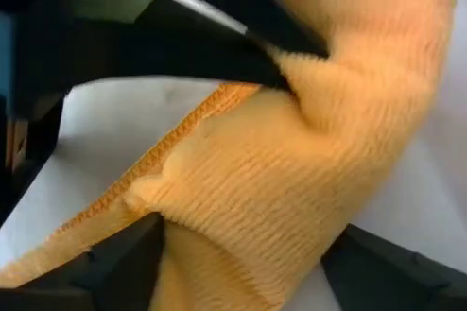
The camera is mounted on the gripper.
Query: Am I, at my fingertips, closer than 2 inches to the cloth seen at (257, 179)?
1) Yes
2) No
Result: 1)
